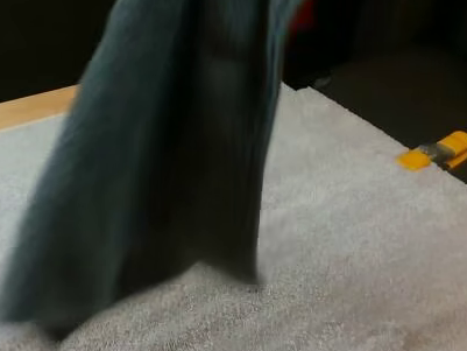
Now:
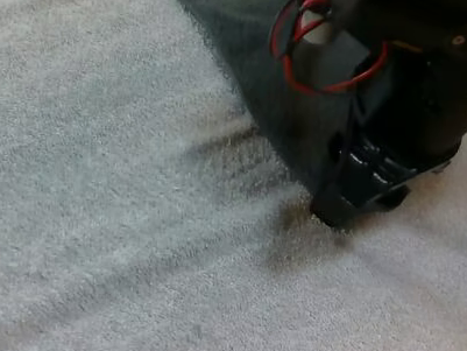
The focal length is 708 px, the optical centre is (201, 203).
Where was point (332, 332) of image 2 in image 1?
out of view
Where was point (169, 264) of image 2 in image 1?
out of view
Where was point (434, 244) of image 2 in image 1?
out of view
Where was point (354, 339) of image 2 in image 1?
out of view
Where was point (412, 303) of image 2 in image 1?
out of view
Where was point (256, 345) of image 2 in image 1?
out of view
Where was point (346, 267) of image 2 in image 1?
out of view
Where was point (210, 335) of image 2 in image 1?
out of view
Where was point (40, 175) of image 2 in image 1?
out of view
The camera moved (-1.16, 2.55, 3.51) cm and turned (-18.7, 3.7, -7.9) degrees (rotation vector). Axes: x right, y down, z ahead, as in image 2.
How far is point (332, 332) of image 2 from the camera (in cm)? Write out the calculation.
Same point in image 1: out of view, so can't triangulate
Depth: about 40.6 cm
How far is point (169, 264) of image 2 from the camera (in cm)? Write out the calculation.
Same point in image 1: out of view, so can't triangulate
Depth: about 40.3 cm
